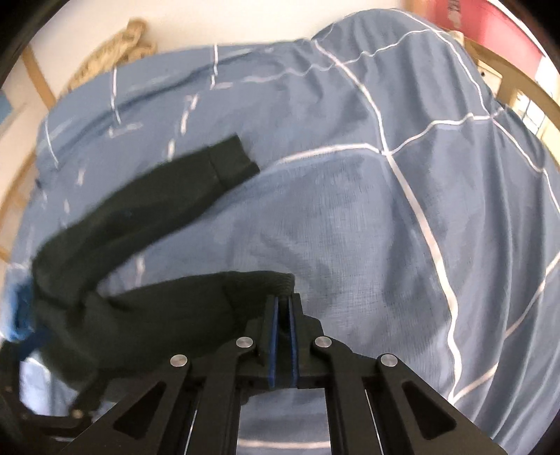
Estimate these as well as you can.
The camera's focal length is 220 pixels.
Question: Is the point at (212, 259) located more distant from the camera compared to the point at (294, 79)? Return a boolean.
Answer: False

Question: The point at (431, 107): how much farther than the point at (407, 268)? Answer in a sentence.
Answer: The depth of the point at (431, 107) exceeds that of the point at (407, 268) by 58 mm.

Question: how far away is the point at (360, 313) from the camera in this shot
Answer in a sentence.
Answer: From the lens, the point at (360, 313) is about 158 mm away.

